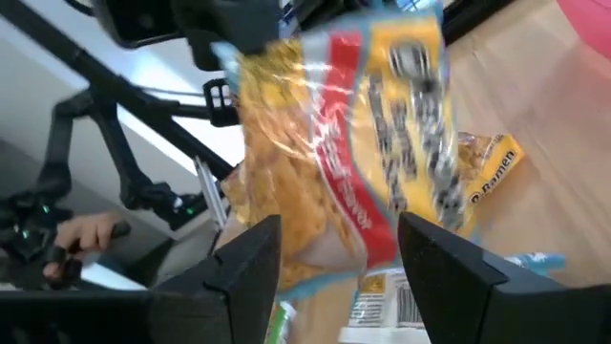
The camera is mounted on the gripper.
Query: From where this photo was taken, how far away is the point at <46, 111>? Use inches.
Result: Roughly 96.9 inches.
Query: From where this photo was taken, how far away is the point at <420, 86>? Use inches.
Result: Roughly 5.8 inches.
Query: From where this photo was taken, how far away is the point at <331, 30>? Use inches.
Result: Roughly 5.8 inches.
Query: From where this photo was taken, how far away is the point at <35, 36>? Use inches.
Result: Roughly 18.9 inches.
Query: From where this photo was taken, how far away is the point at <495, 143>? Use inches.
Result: Roughly 8.4 inches.
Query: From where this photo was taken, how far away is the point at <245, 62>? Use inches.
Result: Roughly 5.9 inches.
